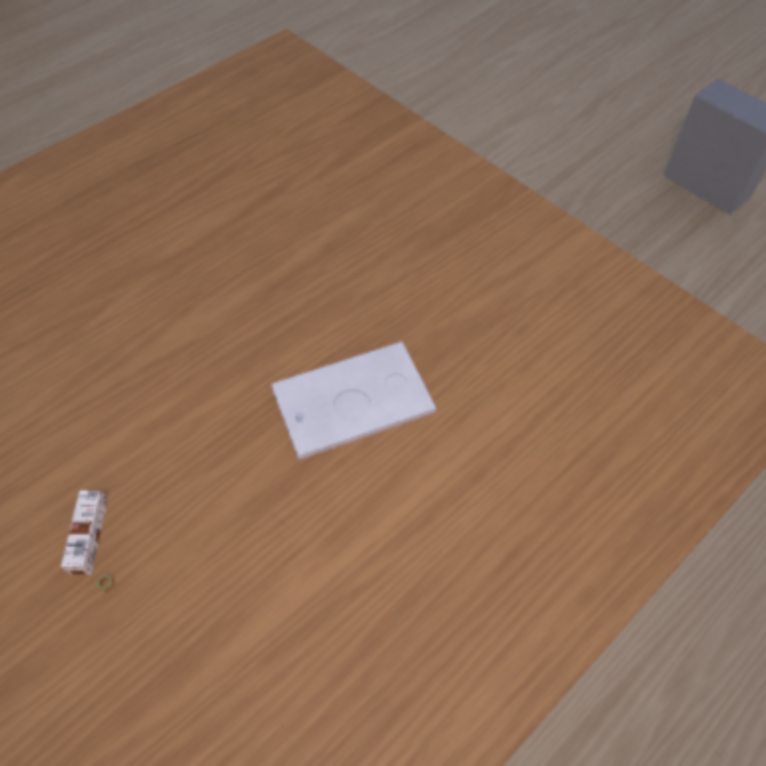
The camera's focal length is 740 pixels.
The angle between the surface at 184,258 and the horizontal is 0 deg.
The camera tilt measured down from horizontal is 56 deg.
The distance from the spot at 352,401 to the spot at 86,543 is 27.6 cm.
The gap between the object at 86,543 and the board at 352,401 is 17.9 cm.
